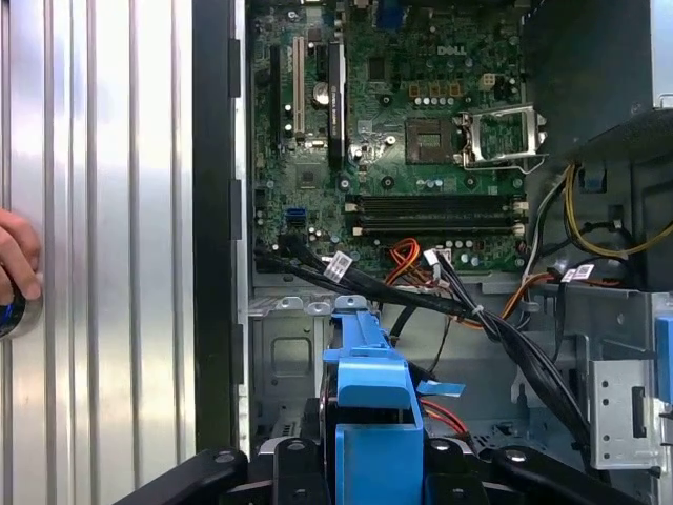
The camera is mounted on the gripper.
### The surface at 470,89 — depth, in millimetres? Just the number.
378

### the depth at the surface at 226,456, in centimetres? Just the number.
10.6

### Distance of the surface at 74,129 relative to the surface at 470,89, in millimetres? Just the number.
370

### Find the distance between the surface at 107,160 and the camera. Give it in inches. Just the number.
15.3

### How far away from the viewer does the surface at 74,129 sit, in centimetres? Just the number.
38.8

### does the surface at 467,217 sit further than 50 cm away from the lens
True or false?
False.

